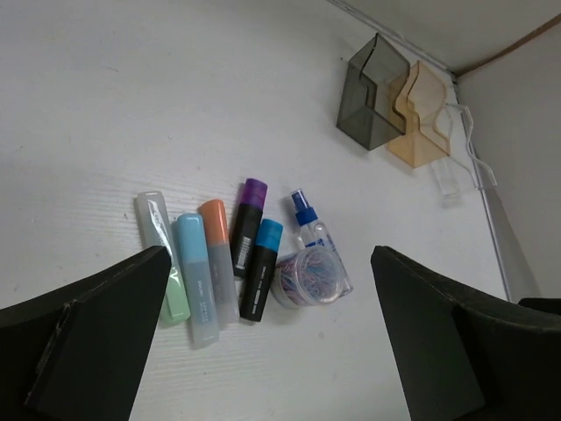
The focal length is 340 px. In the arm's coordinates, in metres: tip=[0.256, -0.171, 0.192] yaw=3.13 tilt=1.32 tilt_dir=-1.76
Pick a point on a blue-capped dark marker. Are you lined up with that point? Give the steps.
Blue-capped dark marker: at (260, 273)
Going straight down, the gripper lands at: (154, 302)
Error right in the image ≈ 0.097 m
Error up in the image ≈ 0.035 m
Image right, in the arm's axes = (cos(yaw), sin(yaw)) = (cos(3.13), sin(3.13)) = (-1.000, 0.012)
Image up, in the arm's axes = (-sin(yaw), cos(yaw)) = (-0.012, -1.000)
Move = error right * image right + error up * image up = 0.097 * (-1.000, 0.012) + 0.035 * (-0.012, -1.000) = (-0.097, -0.034) m
Target = tip + move = (0.256, -0.171) + (-0.097, -0.034) = (0.159, -0.205) m
Distance to move = sqrt((-0.097)^2 + (-0.034)^2) = 0.103 m
Lined up (within 0.02 m)? 0.103 >= 0.02, so no
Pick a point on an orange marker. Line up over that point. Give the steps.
Orange marker: at (216, 254)
Going straight down, the gripper lands at: (154, 302)
Error right in the image ≈ 0.046 m
Error up in the image ≈ 0.046 m
Image right, in the arm's axes = (cos(yaw), sin(yaw)) = (cos(3.13), sin(3.13)) = (-1.000, 0.012)
Image up, in the arm's axes = (-sin(yaw), cos(yaw)) = (-0.012, -1.000)
Move = error right * image right + error up * image up = 0.046 * (-1.000, 0.012) + 0.046 * (-0.012, -1.000) = (-0.047, -0.045) m
Target = tip + move = (0.256, -0.171) + (-0.047, -0.045) = (0.209, -0.216) m
Distance to move = sqrt((-0.047)^2 + (-0.045)^2) = 0.065 m
Lined up already (within 0.02 m)? 0.065 >= 0.02, so no
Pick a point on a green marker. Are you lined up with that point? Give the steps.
Green marker: at (173, 297)
Going straight down, the gripper lands at: (154, 302)
Error right in the image ≈ 0.012 m
Error up in the image ≈ 0.004 m
Image right, in the arm's axes = (cos(yaw), sin(yaw)) = (cos(3.13), sin(3.13)) = (-1.000, 0.012)
Image up, in the arm's axes = (-sin(yaw), cos(yaw)) = (-0.012, -1.000)
Move = error right * image right + error up * image up = 0.012 * (-1.000, 0.012) + 0.004 * (-0.012, -1.000) = (-0.012, -0.004) m
Target = tip + move = (0.256, -0.171) + (-0.012, -0.004) = (0.244, -0.175) m
Distance to move = sqrt((-0.012)^2 + (-0.004)^2) = 0.013 m
Lined up (within 0.02 m)? 0.013 < 0.02, so yes
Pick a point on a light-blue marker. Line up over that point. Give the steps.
Light-blue marker: at (197, 281)
Going straight down, the gripper lands at: (154, 302)
Error right in the image ≈ 0.031 m
Error up in the image ≈ 0.020 m
Image right, in the arm's axes = (cos(yaw), sin(yaw)) = (cos(3.13), sin(3.13)) = (-1.000, 0.012)
Image up, in the arm's axes = (-sin(yaw), cos(yaw)) = (-0.012, -1.000)
Move = error right * image right + error up * image up = 0.031 * (-1.000, 0.012) + 0.020 * (-0.012, -1.000) = (-0.031, -0.020) m
Target = tip + move = (0.256, -0.171) + (-0.031, -0.020) = (0.225, -0.191) m
Distance to move = sqrt((-0.031)^2 + (-0.020)^2) = 0.037 m
Lined up already (within 0.02 m)? 0.037 >= 0.02, so no
